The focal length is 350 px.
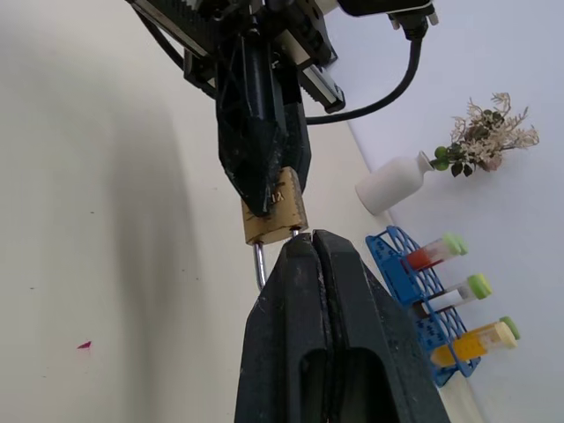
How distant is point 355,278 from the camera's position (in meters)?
0.070

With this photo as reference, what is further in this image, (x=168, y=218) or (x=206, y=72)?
(x=168, y=218)

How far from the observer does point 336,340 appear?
0.061 meters

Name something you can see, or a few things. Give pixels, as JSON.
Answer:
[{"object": "thin silver shackle", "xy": [260, 265]}]

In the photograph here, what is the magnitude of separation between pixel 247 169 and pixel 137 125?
0.686ft

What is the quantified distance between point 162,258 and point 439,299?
0.417 metres

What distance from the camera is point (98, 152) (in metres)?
0.248

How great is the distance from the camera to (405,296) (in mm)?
521

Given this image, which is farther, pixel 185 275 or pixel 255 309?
pixel 185 275

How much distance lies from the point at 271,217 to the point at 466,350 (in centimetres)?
48.0

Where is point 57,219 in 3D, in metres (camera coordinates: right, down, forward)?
(-0.130, 0.007, 0.200)

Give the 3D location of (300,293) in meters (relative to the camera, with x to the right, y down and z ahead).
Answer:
(0.004, 0.017, 0.068)

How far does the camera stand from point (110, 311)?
19.6cm

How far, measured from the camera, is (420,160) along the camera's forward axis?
63.9 centimetres

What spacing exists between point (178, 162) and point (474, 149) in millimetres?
532

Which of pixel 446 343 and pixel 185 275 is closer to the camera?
pixel 185 275

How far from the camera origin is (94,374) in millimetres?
173

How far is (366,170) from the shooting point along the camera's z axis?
80.5 centimetres
